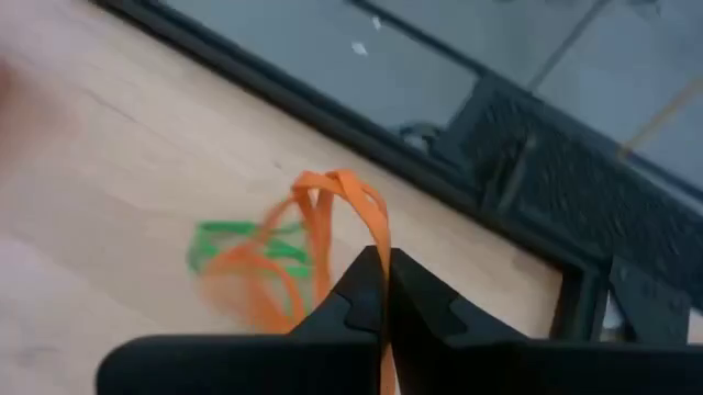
the spot at (x=490, y=246) z distance from camera ... 25.3 centimetres.
measured distance the spot at (x=189, y=215) to the spot at (x=490, y=246) ... 20.4 centimetres.
depth reading for the spot at (x=466, y=280) ... 24.0 centimetres.
measured depth of the spot at (x=628, y=221) ... 26.1 centimetres.
the spot at (x=189, y=215) z distance from camera ... 22.2 centimetres.
camera depth of the spot at (x=494, y=100) ... 28.5 centimetres.
Euclidean distance the spot at (x=466, y=280) to the spot at (x=494, y=100) ... 14.7 centimetres.
the spot at (x=595, y=143) compared to the spot at (x=82, y=373), nearer ... The spot at (x=82, y=373).
